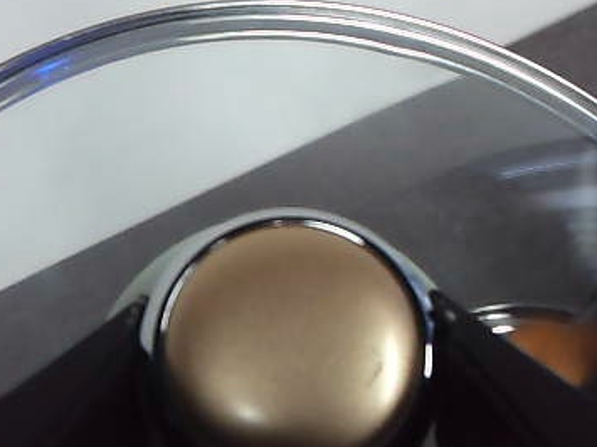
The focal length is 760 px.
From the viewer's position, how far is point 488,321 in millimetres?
485

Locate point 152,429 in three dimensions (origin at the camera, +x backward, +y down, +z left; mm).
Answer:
(-118, 31, 22)

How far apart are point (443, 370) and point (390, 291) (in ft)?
0.05

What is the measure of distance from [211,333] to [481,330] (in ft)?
0.13

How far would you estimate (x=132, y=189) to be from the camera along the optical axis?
2.421 feet

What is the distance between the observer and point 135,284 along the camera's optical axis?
0.14 meters

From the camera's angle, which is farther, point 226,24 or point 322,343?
point 226,24

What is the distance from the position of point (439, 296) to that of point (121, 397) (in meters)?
0.05

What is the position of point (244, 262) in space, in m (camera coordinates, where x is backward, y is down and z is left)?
(-0.111, 0.006, 0.008)

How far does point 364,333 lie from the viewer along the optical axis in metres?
0.11

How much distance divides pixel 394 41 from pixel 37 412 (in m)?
0.14

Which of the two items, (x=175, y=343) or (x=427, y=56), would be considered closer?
(x=175, y=343)

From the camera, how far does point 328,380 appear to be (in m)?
0.11

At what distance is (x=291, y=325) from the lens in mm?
108

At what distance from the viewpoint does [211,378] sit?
0.11 meters

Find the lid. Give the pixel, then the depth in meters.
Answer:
[246, 147], 0.749 meters

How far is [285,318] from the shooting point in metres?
0.11

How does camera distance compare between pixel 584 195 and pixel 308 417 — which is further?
pixel 584 195
